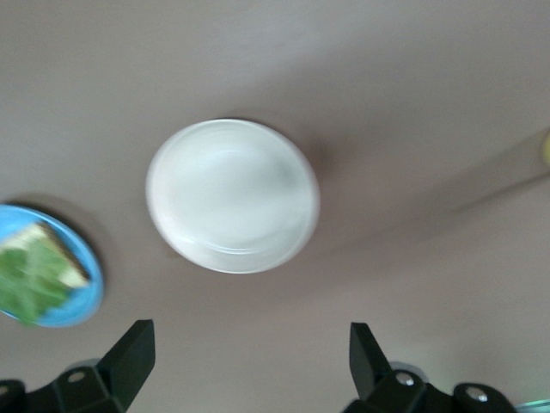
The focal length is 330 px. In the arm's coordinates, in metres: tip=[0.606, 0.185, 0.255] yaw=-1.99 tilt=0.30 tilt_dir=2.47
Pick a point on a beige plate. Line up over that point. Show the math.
Beige plate: pixel (233, 196)
Where the gripper would land: (281, 175)
Gap right in the image ~ -0.059 m
Gap up in the image ~ -0.030 m
Image right, in the arm's axes = (cos(yaw), sin(yaw)) = (cos(-1.99), sin(-1.99)) = (-0.407, -0.913)
Image up, in the arm's axes = (-sin(yaw), cos(yaw)) = (0.913, -0.407)
Move = gap right * image right + gap up * image up = -0.059 * (-0.407, -0.913) + (-0.030) * (0.913, -0.407) = (-0.003, 0.066) m
Goal = tip + move = (0.606, 0.185) + (-0.003, 0.066) = (0.603, 0.251) m
Length of the move = sqrt((-0.003)**2 + 0.066**2) = 0.066 m
Lined up already (within 0.02 m)? 0.066 >= 0.02, so no
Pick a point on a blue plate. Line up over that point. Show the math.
Blue plate: pixel (82, 293)
Where the gripper would land: (281, 175)
Gap right in the image ~ -0.289 m
Gap up in the image ~ -0.181 m
Image right, in the arm's axes = (cos(yaw), sin(yaw)) = (cos(-1.99), sin(-1.99)) = (-0.407, -0.913)
Image up, in the arm's axes = (-sin(yaw), cos(yaw)) = (0.913, -0.407)
Move = gap right * image right + gap up * image up = -0.289 * (-0.407, -0.913) + (-0.181) * (0.913, -0.407) = (-0.048, 0.338) m
Goal = tip + move = (0.606, 0.185) + (-0.048, 0.338) = (0.558, 0.523) m
Length of the move = sqrt((-0.048)**2 + 0.338**2) = 0.341 m
Lined up already (within 0.02 m)? 0.341 >= 0.02, so no
